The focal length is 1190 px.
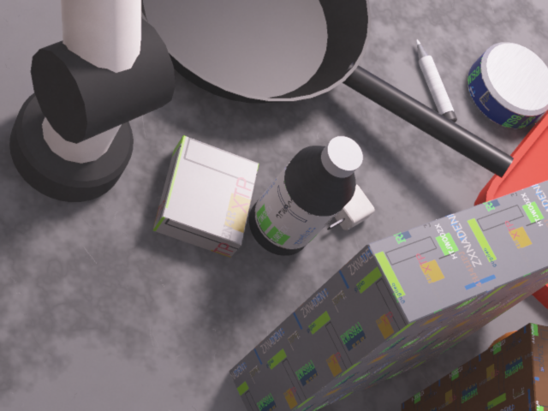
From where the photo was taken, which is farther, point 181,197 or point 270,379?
point 181,197

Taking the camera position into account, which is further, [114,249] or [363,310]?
[114,249]

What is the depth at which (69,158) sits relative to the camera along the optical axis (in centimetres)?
95.4

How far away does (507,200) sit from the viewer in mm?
814

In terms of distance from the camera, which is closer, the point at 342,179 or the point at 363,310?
the point at 363,310

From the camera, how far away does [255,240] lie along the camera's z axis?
3.384 feet

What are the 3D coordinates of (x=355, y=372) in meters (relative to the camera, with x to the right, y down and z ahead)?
(0.059, 0.119, 0.854)

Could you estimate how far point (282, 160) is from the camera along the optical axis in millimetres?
1079

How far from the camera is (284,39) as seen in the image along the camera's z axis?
113.6 centimetres

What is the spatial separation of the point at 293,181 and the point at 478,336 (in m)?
0.25

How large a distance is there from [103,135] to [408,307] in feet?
1.00

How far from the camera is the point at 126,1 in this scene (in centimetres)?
83.5

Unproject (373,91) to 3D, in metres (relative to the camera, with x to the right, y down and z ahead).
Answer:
(0.092, -0.105, 1.095)

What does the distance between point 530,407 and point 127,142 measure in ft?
1.27

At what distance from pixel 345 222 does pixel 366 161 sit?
0.260 feet

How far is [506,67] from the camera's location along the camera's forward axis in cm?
118.7

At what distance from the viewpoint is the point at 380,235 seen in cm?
108.4
